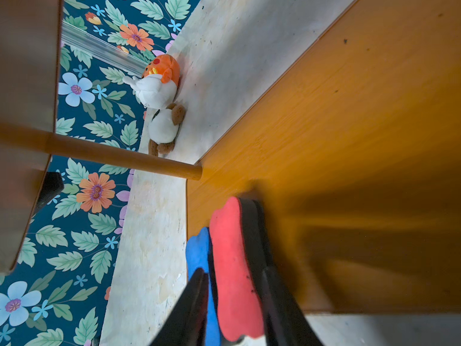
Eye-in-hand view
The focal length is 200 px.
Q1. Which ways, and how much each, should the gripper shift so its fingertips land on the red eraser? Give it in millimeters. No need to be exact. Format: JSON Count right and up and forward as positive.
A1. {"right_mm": 6, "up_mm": -26, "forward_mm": -3}

